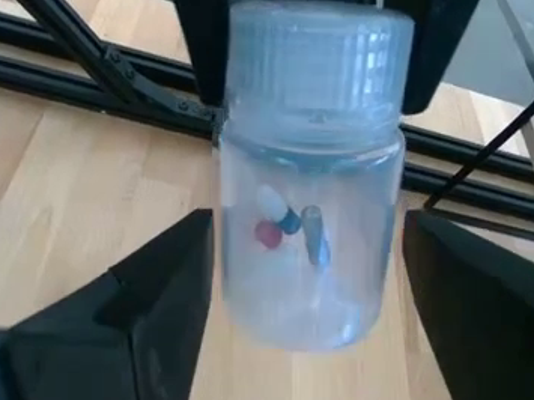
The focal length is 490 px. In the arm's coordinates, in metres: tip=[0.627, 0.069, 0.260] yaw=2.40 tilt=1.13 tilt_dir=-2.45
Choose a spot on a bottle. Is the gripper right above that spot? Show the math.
Bottle: at (312, 139)
Where the gripper would land: (307, 240)
Gap right in the image ≈ -0.012 m
Gap up in the image ≈ -0.007 m (measured parallel to the ground, though from here the point appears above the landing spot)
Image right, in the arm's axes = (cos(yaw), sin(yaw)) = (cos(2.40), sin(2.40)) = (-0.737, 0.675)
Image up, in the arm's axes = (-sin(yaw), cos(yaw)) = (-0.675, -0.737)
Move = gap right × image right + gap up × image up = -0.012 × (-0.737, 0.675) + (-0.007) × (-0.675, -0.737) = (0.014, -0.003) m
New position = tip + move = (0.627, 0.069) + (0.014, -0.003) = (0.641, 0.066) m
Length of the move = √(0.014² + (-0.003)²) = 0.014 m
Lined up (within 0.02 m)? 0.014 < 0.02, so yes
